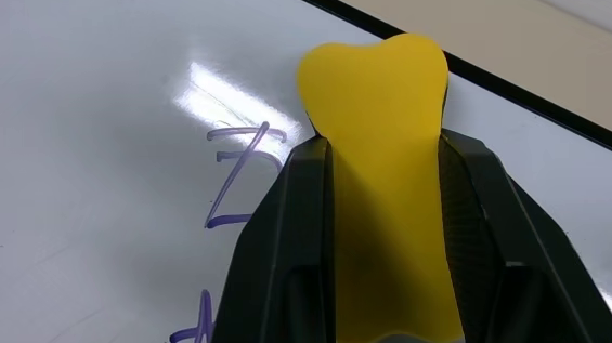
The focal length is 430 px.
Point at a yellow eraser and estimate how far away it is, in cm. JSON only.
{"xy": [374, 97], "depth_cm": 9.8}
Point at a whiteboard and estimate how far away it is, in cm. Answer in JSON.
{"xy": [141, 44], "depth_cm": 12.5}
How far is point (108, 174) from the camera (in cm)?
11.7
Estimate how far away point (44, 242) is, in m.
0.116
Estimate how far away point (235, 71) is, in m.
0.121
